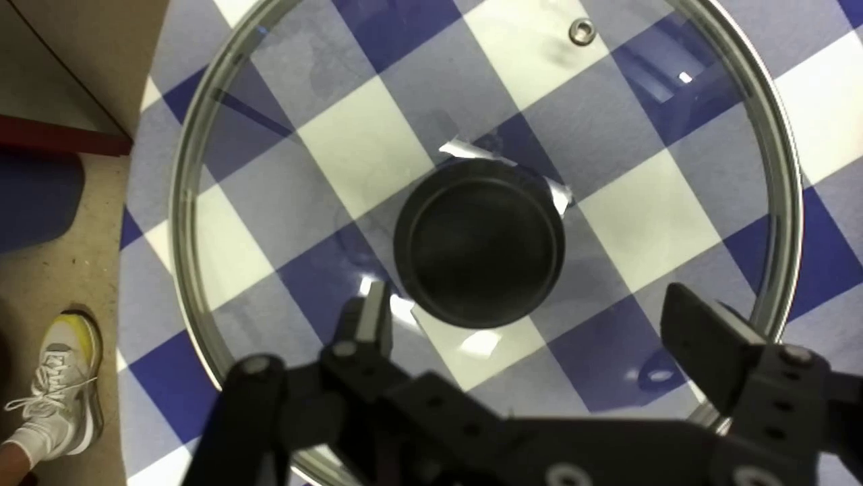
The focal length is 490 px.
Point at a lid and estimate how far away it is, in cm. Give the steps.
Location: (618, 176)
Edges: (173, 190), (800, 215)
Span in the image = sqrt((800 - 173)^2 + (215 - 190)^2) = 627 px
Real span ≈ 25.1 cm
Depth = focal length * real span / span in the image = 490 * 25.1 / 627 = 19.6 cm
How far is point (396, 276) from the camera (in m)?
0.209
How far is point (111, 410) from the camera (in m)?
1.026
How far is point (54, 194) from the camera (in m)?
0.910
